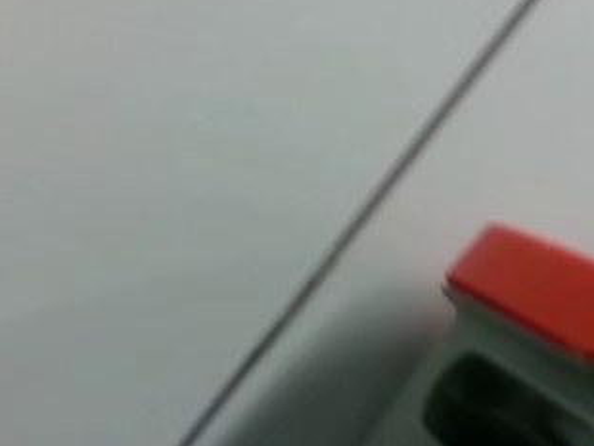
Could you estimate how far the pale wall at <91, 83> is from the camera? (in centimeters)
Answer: Somewhere near 40.4 cm.
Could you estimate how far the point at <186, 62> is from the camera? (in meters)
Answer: It's roughly 0.411 m from the lens.
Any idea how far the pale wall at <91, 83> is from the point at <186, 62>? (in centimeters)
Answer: roughly 3.4 cm
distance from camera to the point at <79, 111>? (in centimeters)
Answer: Approximately 40.5 cm.
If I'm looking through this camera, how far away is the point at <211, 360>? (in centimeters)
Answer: 43.0 cm or so.
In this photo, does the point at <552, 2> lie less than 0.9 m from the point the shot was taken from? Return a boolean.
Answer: True
